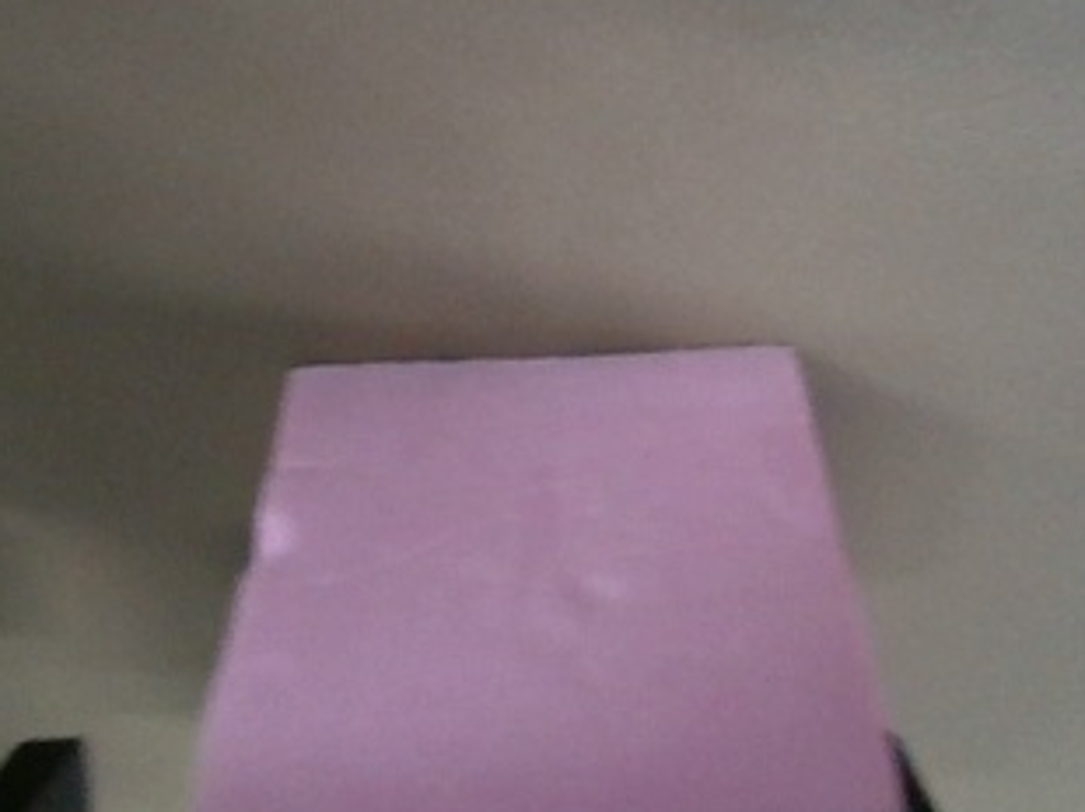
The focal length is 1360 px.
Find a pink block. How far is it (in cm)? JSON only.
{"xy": [547, 796], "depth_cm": 11.0}
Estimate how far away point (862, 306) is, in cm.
15.3
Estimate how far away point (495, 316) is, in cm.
15.2
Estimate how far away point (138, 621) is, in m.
0.18
